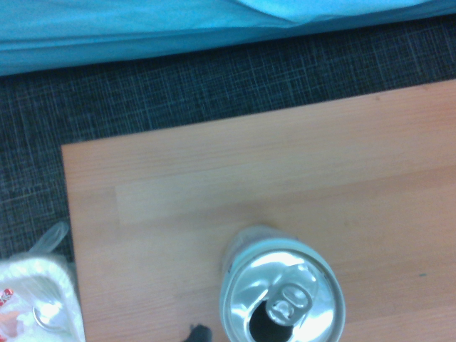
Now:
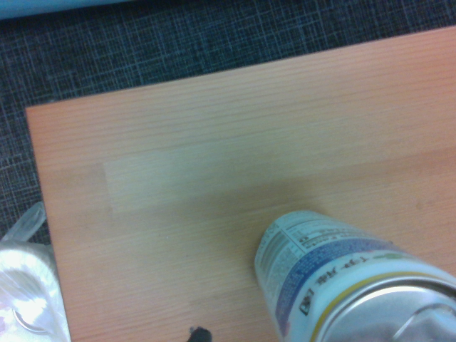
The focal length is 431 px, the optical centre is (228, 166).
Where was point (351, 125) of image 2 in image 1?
[296, 164]
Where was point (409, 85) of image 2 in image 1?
[339, 136]
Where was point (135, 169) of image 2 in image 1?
[137, 193]
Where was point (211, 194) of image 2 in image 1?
[193, 213]
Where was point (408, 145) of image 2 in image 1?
[338, 180]
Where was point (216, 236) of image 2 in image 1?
[196, 244]
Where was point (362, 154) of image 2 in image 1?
[304, 185]
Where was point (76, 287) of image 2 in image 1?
[90, 280]
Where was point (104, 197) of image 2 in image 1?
[114, 212]
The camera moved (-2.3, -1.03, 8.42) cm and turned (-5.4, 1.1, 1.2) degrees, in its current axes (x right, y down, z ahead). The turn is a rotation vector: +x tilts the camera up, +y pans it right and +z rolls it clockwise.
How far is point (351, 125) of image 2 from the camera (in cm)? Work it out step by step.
In image 1: (296, 164)
Lens distortion: small
With the camera's turn undone = (296, 164) rotated by (5.4, -1.1, -1.2) degrees = (287, 122)
Parallax in x = 287 - 351 = -64 px
Pixels from centre = 287 - 228 = 59 px
Depth = (focal length * move right - pixels from centre * move ahead) / parallax = (431 * (-2.3) - 59 * 8.42) / (-64) = (-991.3 - 496.78) / (-64) = -1488.08 / (-64) = 23.3 cm
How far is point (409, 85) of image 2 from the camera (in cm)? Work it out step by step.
In image 1: (339, 136)
Lens distortion: small
With the camera's turn undone = (339, 136) rotated by (5.4, -1.1, -1.2) degrees = (330, 93)
Parallax in x = 330 - 409 = -79 px
Pixels from centre = 330 - 228 = 102 px
Depth = (focal length * move right - pixels from centre * move ahead) / parallax = (431 * (-2.3) - 102 * 8.42) / (-79) = (-991.3 - 858.84) / (-79) = -1850.14 / (-79) = 23.4 cm
